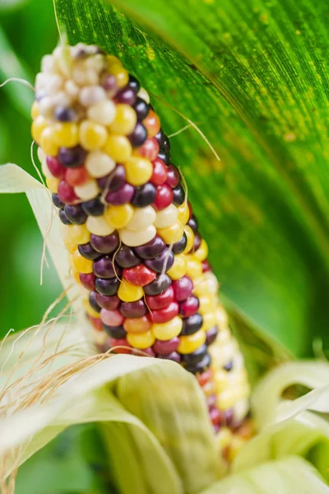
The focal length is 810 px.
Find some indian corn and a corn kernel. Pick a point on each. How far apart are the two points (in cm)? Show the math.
Indian corn: at (134, 228), depth ≈ 20.6 cm
Corn kernel: at (137, 236), depth ≈ 20.8 cm
Gap across the image ≈ 0.2 cm
Depth gap = 20.8 − 20.6 = 0.2 cm
Distance = √(gap across the image² + depth gap²) = √(0.2² + 0.2²) = 0.3 cm
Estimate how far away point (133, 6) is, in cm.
18.3
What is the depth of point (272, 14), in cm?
20.1
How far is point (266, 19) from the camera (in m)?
0.201
